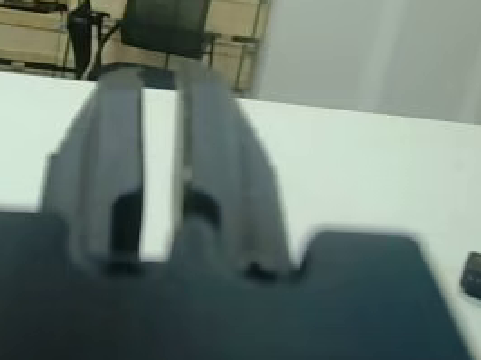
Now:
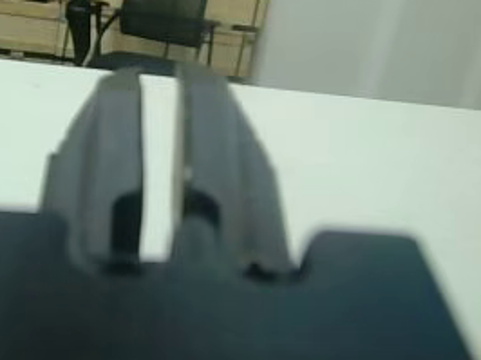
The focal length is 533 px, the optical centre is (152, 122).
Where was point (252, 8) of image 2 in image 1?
[252, 19]
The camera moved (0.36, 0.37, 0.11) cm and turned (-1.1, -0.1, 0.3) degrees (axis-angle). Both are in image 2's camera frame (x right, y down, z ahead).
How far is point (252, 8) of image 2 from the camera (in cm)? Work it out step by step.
Same point in image 1: (252, 19)
Lens distortion: small
Corrected for the turn = (252, 19) rotated by (1.1, 0.1, -0.3) degrees = (253, 8)
Disparity in x = 253 − 252 = 1 px, too small to triangulate
Estimated depth ≈ 283.3 cm
